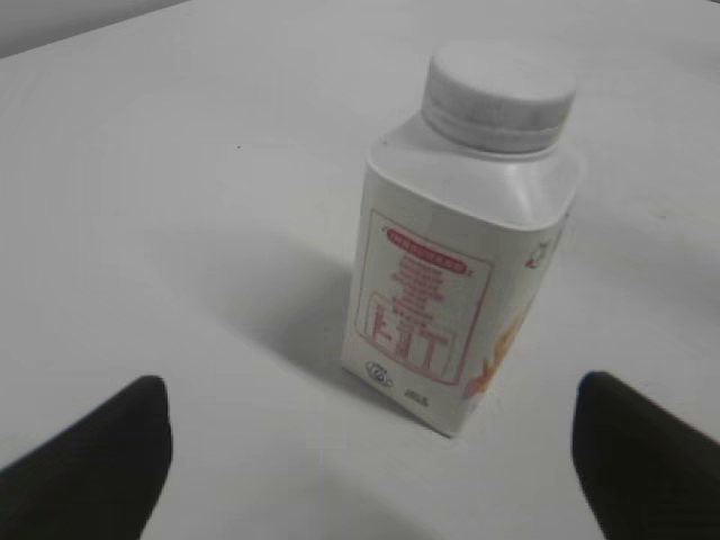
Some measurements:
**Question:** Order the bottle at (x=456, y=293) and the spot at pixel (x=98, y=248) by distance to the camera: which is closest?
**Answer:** The bottle at (x=456, y=293)

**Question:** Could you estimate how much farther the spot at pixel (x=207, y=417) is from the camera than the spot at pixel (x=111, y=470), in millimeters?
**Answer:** 104 millimeters

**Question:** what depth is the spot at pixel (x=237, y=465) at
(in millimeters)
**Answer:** 178 millimeters

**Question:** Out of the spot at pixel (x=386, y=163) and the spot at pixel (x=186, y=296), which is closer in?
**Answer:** The spot at pixel (x=386, y=163)

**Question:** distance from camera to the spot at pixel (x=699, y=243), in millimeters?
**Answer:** 302 millimeters

